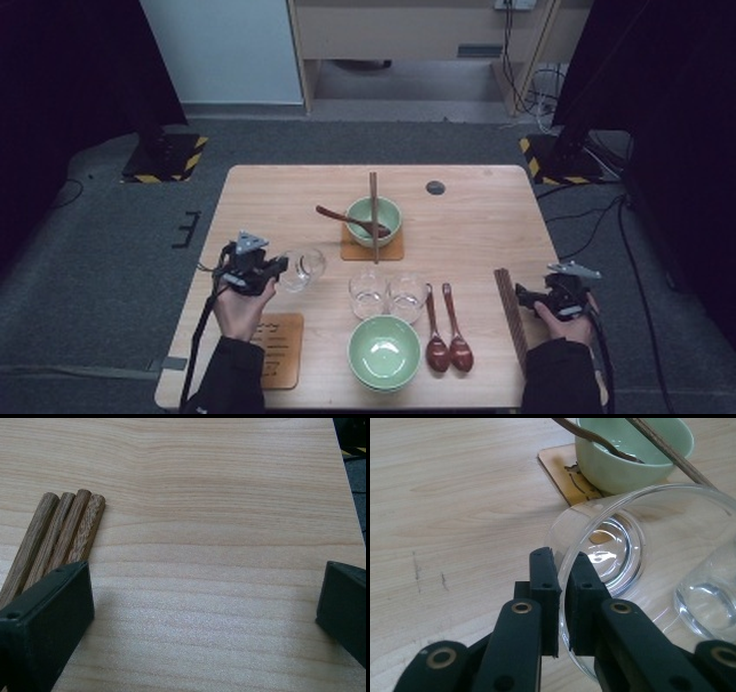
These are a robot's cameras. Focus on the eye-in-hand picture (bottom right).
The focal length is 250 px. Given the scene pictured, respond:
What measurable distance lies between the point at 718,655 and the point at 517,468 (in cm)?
28.2

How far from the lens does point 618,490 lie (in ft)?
0.88

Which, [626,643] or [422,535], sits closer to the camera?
[626,643]

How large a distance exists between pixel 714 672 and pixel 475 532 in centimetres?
22.1

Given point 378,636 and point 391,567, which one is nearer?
point 378,636

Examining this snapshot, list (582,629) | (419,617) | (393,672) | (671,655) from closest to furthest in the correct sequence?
(671,655), (582,629), (393,672), (419,617)

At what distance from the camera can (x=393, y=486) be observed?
0.25m

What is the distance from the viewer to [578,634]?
0.274ft

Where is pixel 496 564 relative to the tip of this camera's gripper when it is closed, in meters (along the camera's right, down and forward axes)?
(-0.053, 0.002, 0.113)

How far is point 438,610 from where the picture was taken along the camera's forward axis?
196mm

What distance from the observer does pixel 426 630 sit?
18.6 centimetres

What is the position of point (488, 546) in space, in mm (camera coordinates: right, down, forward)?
(-63, -8, 235)

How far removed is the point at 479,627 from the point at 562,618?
0.12m

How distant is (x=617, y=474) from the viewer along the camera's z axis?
243mm

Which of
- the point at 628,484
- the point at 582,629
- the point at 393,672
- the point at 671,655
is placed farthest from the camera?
the point at 628,484

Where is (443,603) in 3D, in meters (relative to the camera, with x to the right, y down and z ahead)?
(-0.091, 0.041, 0.199)

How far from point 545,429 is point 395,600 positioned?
0.29 meters

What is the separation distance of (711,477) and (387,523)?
0.40m

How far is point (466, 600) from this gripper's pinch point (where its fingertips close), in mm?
120

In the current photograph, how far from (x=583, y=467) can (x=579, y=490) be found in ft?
0.09

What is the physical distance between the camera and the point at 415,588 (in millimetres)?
201

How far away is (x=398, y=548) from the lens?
21.8 cm

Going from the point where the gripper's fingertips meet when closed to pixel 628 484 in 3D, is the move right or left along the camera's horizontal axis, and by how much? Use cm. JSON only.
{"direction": "right", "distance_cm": 7.5}

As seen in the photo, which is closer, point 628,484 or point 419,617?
point 419,617

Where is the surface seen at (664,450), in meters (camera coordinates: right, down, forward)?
(0.102, -0.096, 0.236)

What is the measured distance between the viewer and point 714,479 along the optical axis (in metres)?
0.35

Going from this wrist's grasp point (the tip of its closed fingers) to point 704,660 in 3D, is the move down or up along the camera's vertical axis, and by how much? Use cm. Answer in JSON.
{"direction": "down", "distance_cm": 1.7}
